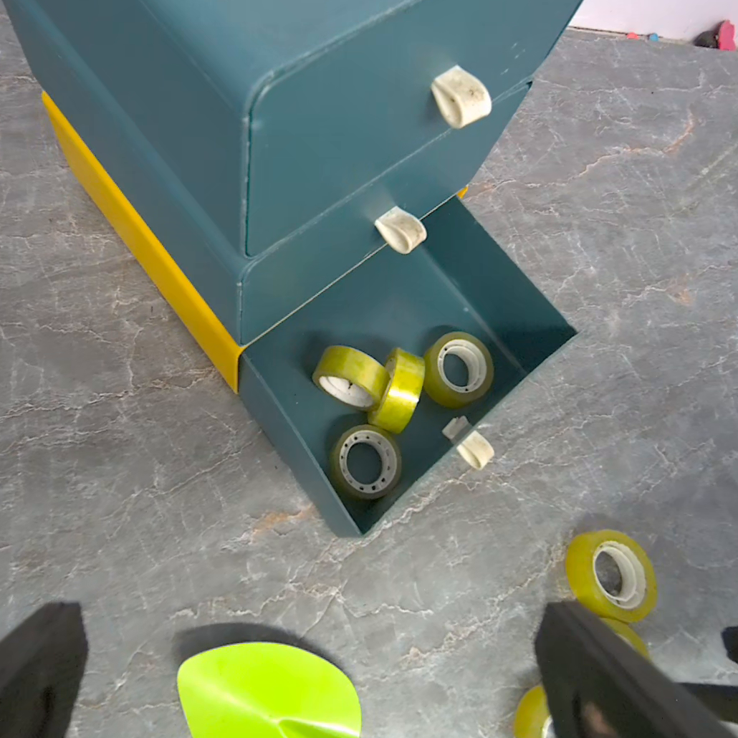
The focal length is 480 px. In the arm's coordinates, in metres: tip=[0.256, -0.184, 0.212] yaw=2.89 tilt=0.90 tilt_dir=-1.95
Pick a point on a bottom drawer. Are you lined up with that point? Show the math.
Bottom drawer: pixel (398, 302)
Spot straight below the gripper: (244, 598)
Error right in the image ≈ 0.104 m
Error up in the image ≈ 0.186 m
Image right, in the arm's axes = (cos(yaw), sin(yaw)) = (cos(2.89), sin(2.89)) = (-0.969, 0.249)
Image up, in the arm's axes = (-sin(yaw), cos(yaw)) = (-0.249, -0.969)
Move = error right · image right + error up · image up = 0.104 · (-0.969, 0.249) + 0.186 · (-0.249, -0.969) = (-0.147, -0.154) m
New position = tip + move = (0.256, -0.184) + (-0.147, -0.154) = (0.109, -0.338) m
Distance to move = √((-0.147)² + (-0.154)²) = 0.213 m
Lined up (within 0.02 m)? 0.213 ≥ 0.02, so no
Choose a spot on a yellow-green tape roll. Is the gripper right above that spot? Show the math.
Yellow-green tape roll: pixel (350, 376)
Spot straight below the gripper: (244, 598)
Error right in the image ≈ 0.055 m
Error up in the image ≈ 0.112 m
Image right, in the arm's axes = (cos(yaw), sin(yaw)) = (cos(2.89), sin(2.89)) = (-0.969, 0.249)
Image up, in the arm's axes = (-sin(yaw), cos(yaw)) = (-0.249, -0.969)
Move = error right · image right + error up · image up = 0.055 · (-0.969, 0.249) + 0.112 · (-0.249, -0.969) = (-0.081, -0.095) m
New position = tip + move = (0.256, -0.184) + (-0.081, -0.095) = (0.175, -0.279) m
Distance to move = √((-0.081)² + (-0.095)²) = 0.125 m
Lined up (within 0.02 m)? 0.125 ≥ 0.02, so no
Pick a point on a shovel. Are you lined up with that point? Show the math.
Shovel: pixel (269, 705)
Spot straight below the gripper: (244, 598)
Error right in the image ≈ 0.015 m
Error up in the image ≈ -0.048 m
Image right, in the arm's axes = (cos(yaw), sin(yaw)) = (cos(2.89), sin(2.89)) = (-0.969, 0.249)
Image up, in the arm's axes = (-sin(yaw), cos(yaw)) = (-0.249, -0.969)
Move = error right · image right + error up · image up = 0.015 · (-0.969, 0.249) + (-0.048) · (-0.249, -0.969) = (-0.003, 0.050) m
New position = tip + move = (0.256, -0.184) + (-0.003, 0.050) = (0.253, -0.134) m
Distance to move = √((-0.003)² + 0.050²) = 0.050 m
Lined up (within 0.02 m)? 0.050 ≥ 0.02, so no
